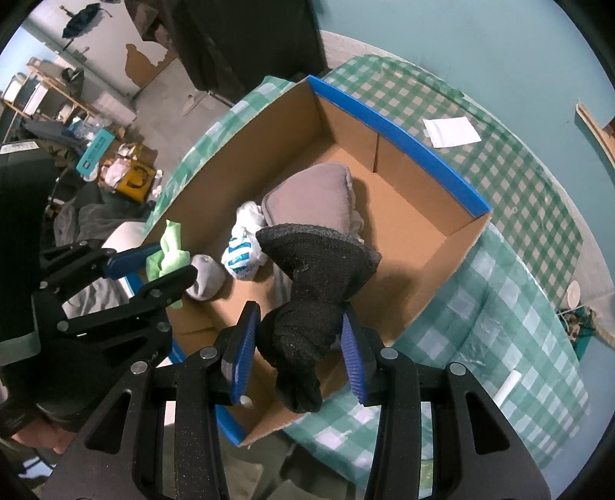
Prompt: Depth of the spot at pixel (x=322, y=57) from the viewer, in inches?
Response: 34.6 inches

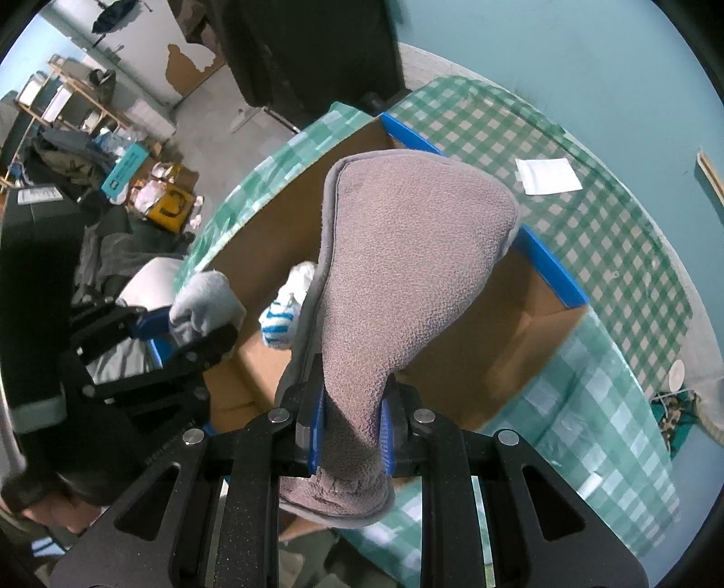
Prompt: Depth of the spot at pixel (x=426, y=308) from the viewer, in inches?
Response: 4.3 inches

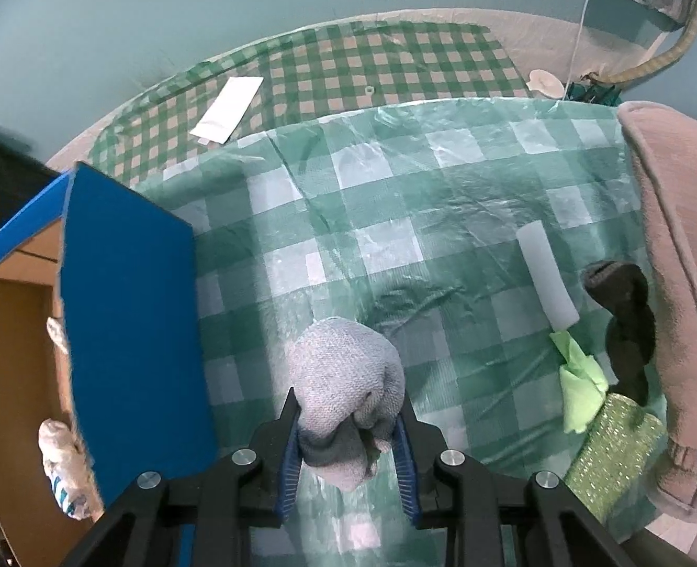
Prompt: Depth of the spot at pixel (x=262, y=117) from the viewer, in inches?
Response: 23.7 inches

